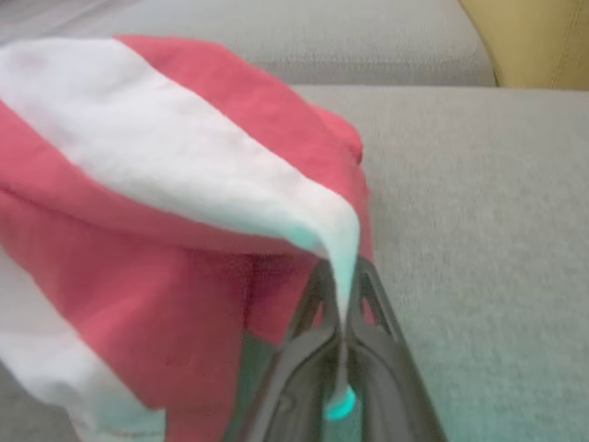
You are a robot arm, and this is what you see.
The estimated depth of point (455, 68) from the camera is 49.6 cm.
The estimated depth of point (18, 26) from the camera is 212.2 cm.
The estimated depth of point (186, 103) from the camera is 13.5 cm.
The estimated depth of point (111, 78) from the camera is 14.1 cm.
